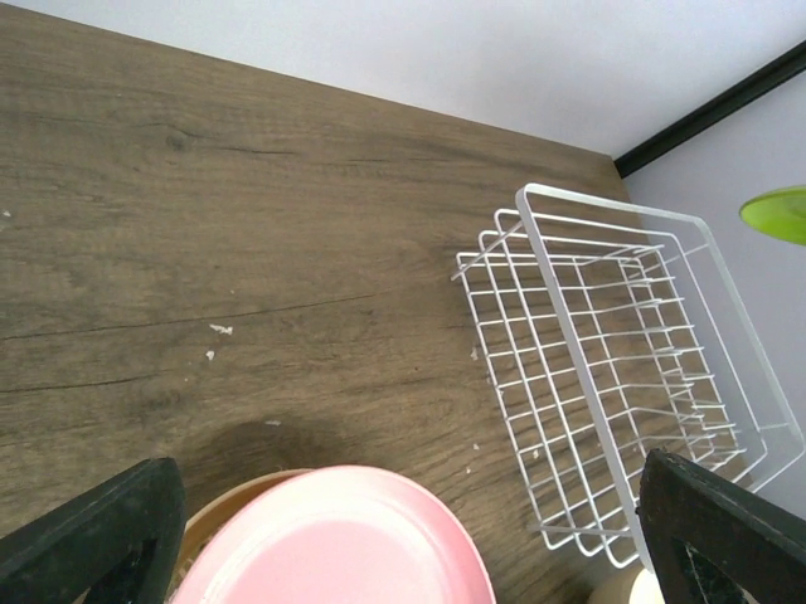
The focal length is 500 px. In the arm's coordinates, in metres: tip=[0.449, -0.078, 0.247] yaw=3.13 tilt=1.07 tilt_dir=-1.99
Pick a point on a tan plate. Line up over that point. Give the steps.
Tan plate: pixel (221, 519)
Spot straight below the gripper: (155, 540)
Offset right in the image ~ 0.025 m
Offset up in the image ~ 0.010 m
Image right, in the arm's axes = (cos(yaw), sin(yaw)) = (cos(3.13), sin(3.13)) = (-1.000, 0.012)
Image up, in the arm's axes = (-sin(yaw), cos(yaw)) = (-0.012, -1.000)
Move = offset right * image right + offset up * image up = 0.025 * (-1.000, 0.012) + 0.010 * (-0.012, -1.000) = (-0.025, -0.010) m
Goal = tip + move = (0.449, -0.078) + (-0.025, -0.010) = (0.424, -0.088) m
Length of the move = sqrt((-0.025)**2 + (-0.010)**2) = 0.027 m
Already lined up (within 0.02 m)? 0.027 >= 0.02, so no
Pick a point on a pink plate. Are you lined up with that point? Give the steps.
Pink plate: pixel (334, 542)
Spot straight below the gripper: (155, 540)
Offset right in the image ~ 0.092 m
Offset up in the image ~ 0.001 m
Image right, in the arm's axes = (cos(yaw), sin(yaw)) = (cos(3.13), sin(3.13)) = (-1.000, 0.012)
Image up, in the arm's axes = (-sin(yaw), cos(yaw)) = (-0.012, -1.000)
Move = offset right * image right + offset up * image up = 0.092 * (-1.000, 0.012) + 0.001 * (-0.012, -1.000) = (-0.092, 0.000) m
Goal = tip + move = (0.449, -0.078) + (-0.092, 0.000) = (0.357, -0.078) m
Length of the move = sqrt((-0.092)**2 + 0.000**2) = 0.092 m
Lined up (within 0.02 m)? 0.092 >= 0.02, so no
